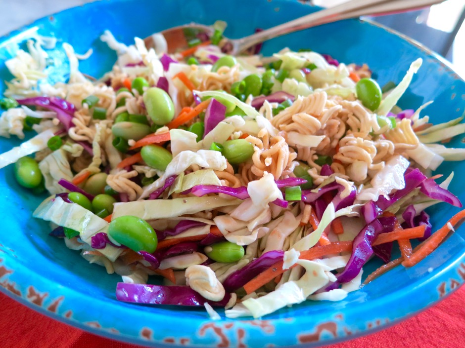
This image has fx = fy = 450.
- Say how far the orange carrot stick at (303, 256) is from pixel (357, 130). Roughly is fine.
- They're about 6 centimeters apart.
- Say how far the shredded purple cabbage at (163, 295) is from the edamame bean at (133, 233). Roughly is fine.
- They're about 2 centimeters apart.
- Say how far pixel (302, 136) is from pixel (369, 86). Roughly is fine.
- They're about 4 centimeters apart.
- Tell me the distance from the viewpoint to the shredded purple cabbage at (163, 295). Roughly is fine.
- Approximately 13 centimeters.
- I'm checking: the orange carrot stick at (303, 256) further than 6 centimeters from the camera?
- yes
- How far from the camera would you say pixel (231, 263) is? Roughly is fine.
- I'd say 15 centimeters.
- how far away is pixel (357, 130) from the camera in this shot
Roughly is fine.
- I'd estimate 17 centimeters.
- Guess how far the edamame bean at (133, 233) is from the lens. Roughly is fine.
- I'd estimate 14 centimeters.
